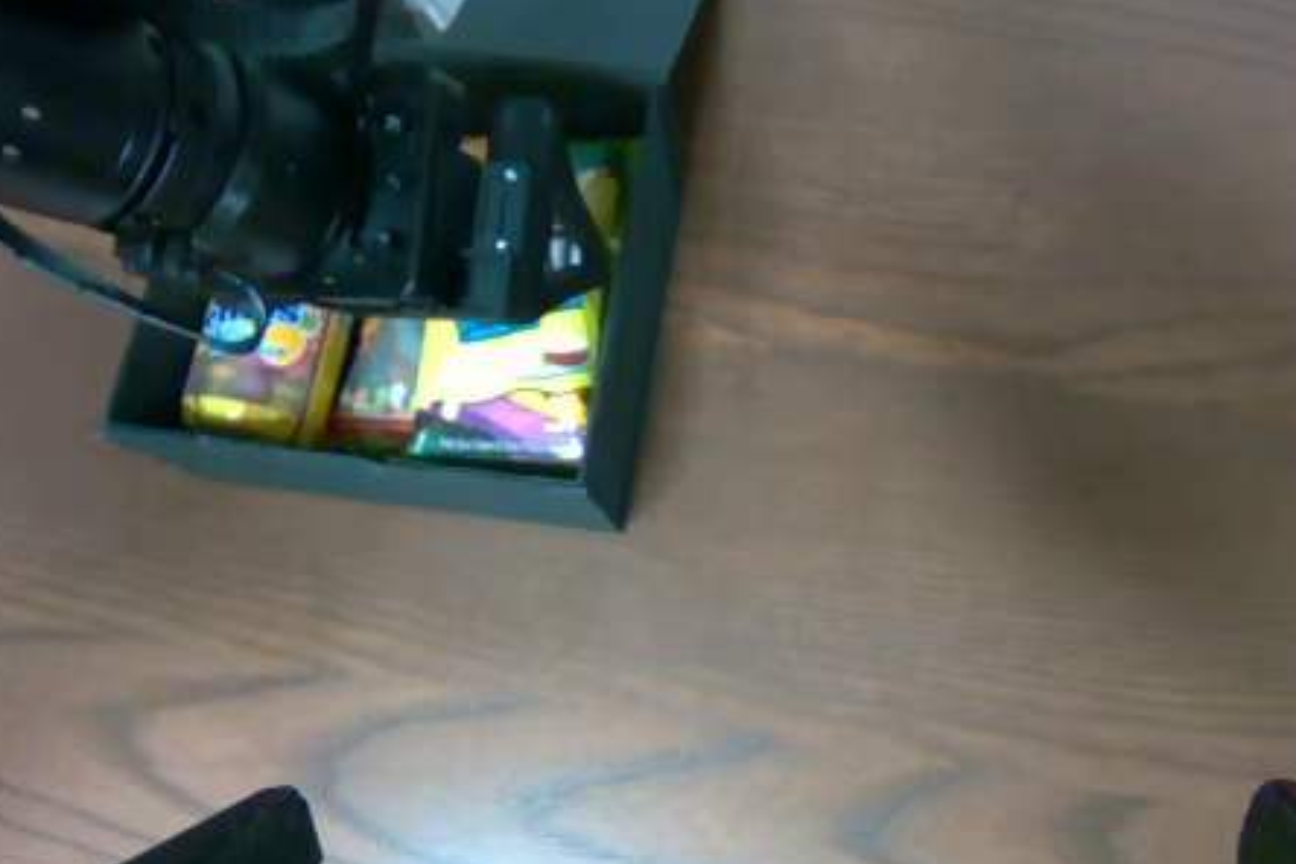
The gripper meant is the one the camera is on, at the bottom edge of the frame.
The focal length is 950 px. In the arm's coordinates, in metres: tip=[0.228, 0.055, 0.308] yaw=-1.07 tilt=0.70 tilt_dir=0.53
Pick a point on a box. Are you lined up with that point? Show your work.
Box: at (594, 59)
Spot straight below the gripper: (789, 799)
Error right in the picture ≈ -0.082 m
Error up in the picture ≈ 0.302 m
Picture right, in the arm's axes = (cos(yaw), sin(yaw)) = (cos(-1.07), sin(-1.07)) = (0.480, -0.877)
Picture up, in the arm's axes = (-sin(yaw), cos(yaw)) = (0.877, 0.480)
Move = error right · picture right + error up · picture up = -0.082 · (0.480, -0.877) + 0.302 · (0.877, 0.480) = (0.225, 0.217) m
Goal = tip + move = (0.228, 0.055) + (0.225, 0.217) = (0.453, 0.272) m
Length of the move = √(0.225² + 0.217²) = 0.313 m
Lined up (within 0.02 m)? 0.313 ≥ 0.02, so no
